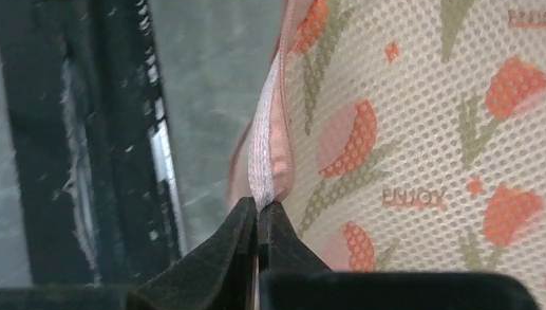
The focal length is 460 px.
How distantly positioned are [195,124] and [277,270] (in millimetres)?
190

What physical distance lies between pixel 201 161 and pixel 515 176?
0.529ft

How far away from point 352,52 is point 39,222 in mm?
233

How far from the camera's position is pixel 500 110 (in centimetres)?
17.8

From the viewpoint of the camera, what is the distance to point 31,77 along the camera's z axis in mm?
306

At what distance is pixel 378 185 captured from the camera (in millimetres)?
185

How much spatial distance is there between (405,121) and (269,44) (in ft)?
0.325

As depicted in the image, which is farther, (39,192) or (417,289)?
(39,192)

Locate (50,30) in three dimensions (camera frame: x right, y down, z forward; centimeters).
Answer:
(-14.7, -8.2, 30.2)

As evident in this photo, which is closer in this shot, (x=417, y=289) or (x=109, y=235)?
(x=417, y=289)

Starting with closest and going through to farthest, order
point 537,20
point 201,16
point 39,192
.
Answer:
point 537,20
point 201,16
point 39,192

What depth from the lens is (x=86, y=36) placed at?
0.963 ft

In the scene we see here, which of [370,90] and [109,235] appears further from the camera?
[109,235]

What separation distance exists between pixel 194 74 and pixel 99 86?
0.220 feet

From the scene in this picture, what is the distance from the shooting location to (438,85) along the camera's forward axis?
0.592 ft

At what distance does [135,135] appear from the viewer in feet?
0.915

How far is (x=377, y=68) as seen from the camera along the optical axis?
0.602ft

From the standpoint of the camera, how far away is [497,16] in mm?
174

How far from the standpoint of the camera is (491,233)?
18.1 centimetres

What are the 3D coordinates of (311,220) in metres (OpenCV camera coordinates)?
(0.016, 0.027, 0.188)

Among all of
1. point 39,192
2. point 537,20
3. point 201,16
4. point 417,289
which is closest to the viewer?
point 417,289

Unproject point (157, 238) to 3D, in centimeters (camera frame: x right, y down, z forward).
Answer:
(-6.8, 4.9, 27.1)

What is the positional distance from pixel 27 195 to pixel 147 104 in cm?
10.7
